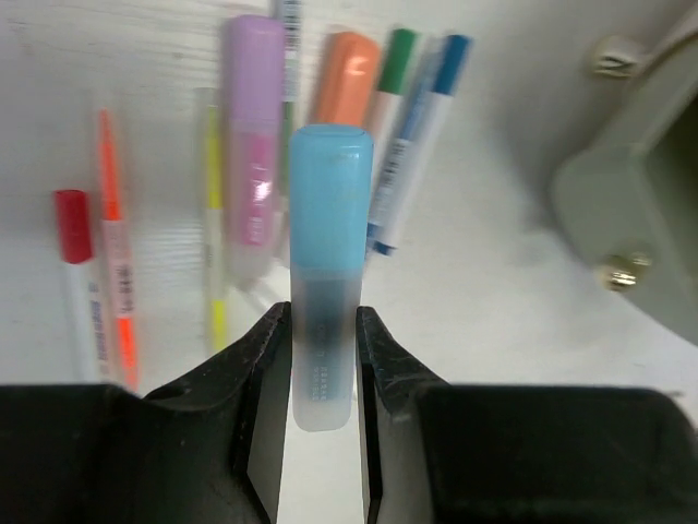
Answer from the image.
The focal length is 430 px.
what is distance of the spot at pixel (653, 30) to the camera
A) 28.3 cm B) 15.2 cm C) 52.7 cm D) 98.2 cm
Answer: A)
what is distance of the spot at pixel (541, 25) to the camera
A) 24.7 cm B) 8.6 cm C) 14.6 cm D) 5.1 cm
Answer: A)
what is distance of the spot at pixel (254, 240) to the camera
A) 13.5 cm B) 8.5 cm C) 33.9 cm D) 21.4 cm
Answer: D)
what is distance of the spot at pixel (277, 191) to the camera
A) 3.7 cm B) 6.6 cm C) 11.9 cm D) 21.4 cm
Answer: D)
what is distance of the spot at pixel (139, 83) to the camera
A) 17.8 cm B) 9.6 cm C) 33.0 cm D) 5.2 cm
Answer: A)
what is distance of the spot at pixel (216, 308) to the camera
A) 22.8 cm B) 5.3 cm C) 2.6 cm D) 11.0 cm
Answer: A)
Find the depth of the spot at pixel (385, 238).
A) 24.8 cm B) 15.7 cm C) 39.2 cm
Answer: A)
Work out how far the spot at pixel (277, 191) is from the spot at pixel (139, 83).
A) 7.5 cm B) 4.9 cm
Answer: A)
